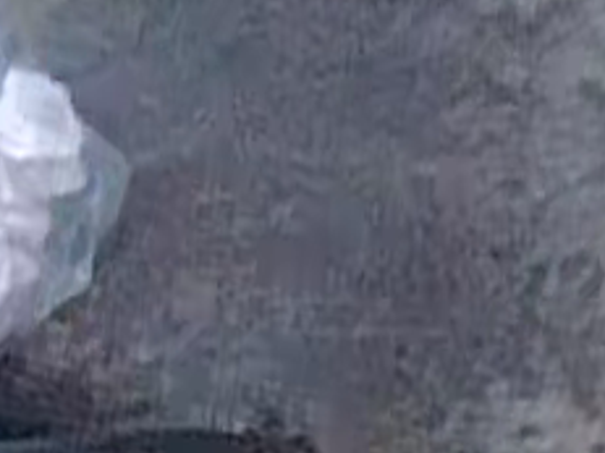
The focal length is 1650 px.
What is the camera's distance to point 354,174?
0.86 metres

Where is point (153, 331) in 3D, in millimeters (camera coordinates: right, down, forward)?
(-67, 47, 737)

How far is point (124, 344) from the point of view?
73.5 cm

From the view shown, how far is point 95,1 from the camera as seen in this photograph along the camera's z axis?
118.7 cm

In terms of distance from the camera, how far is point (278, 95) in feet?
4.23

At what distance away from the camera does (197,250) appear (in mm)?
787

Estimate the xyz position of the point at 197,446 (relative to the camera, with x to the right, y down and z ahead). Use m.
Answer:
(-0.039, 0.081, 0.607)

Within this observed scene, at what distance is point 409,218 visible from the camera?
2.816ft

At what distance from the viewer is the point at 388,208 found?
869mm

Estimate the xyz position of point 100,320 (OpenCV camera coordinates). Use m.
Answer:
(-0.092, 0.043, 0.745)

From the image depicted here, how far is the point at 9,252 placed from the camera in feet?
2.18

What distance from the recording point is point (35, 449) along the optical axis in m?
0.57
